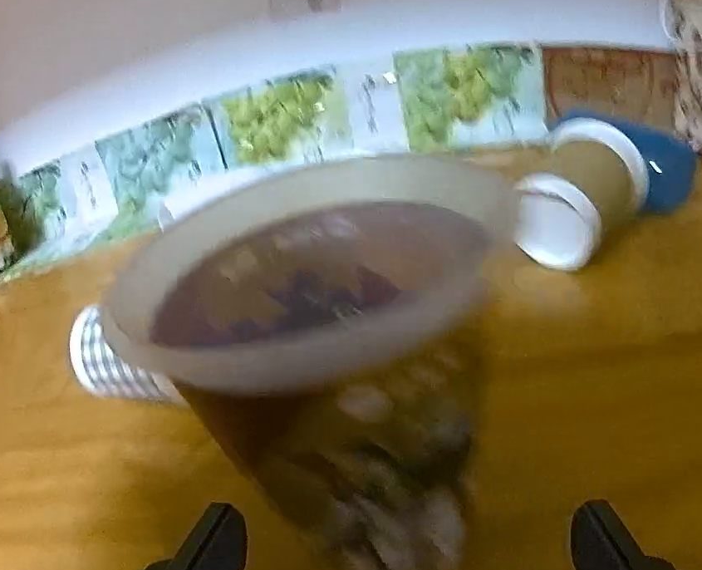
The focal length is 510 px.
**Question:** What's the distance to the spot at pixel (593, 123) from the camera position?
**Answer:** 28.0 centimetres

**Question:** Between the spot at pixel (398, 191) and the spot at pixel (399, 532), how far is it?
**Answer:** 8.4 centimetres

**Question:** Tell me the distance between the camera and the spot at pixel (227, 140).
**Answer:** 55.4 centimetres

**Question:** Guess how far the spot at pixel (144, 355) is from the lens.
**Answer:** 7.8 centimetres

